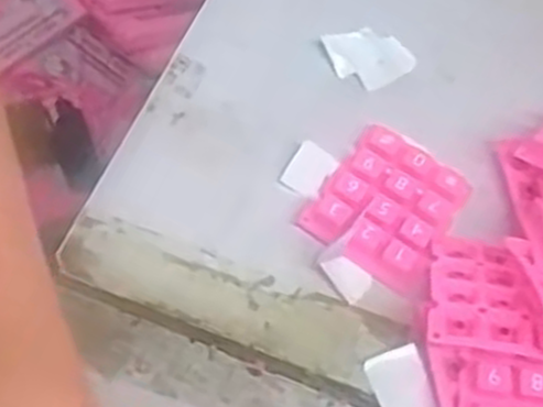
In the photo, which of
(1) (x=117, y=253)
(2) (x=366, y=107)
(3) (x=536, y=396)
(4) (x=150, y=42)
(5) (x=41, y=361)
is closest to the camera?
(5) (x=41, y=361)

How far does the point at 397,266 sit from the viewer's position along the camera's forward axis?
1.090 ft

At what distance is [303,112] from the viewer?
374 mm

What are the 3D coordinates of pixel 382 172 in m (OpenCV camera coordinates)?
(0.044, -0.013, 0.350)

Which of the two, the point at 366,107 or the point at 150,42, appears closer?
the point at 366,107

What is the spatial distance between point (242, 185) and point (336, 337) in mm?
74

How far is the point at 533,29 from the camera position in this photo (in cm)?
41.2

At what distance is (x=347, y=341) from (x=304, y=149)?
0.083 metres

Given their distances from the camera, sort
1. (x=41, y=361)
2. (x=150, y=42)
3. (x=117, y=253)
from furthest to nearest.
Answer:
(x=150, y=42) > (x=117, y=253) > (x=41, y=361)

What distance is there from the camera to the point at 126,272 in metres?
0.329

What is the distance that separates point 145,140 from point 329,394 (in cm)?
12.6

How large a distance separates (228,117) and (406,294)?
10.7cm

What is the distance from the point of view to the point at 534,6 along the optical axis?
1.382 ft

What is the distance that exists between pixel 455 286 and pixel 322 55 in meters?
0.129

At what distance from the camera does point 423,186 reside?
13.69 inches

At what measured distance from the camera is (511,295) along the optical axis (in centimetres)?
31.0

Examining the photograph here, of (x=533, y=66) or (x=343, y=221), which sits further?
(x=533, y=66)

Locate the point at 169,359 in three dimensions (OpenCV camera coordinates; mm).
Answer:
(-38, 58, 326)

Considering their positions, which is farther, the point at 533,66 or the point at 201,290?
the point at 533,66

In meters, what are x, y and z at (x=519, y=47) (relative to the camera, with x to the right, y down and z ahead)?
(0.115, -0.072, 0.406)

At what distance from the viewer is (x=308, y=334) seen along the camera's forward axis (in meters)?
0.322

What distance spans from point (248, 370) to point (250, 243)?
0.159 ft

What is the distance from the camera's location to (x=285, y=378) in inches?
12.76
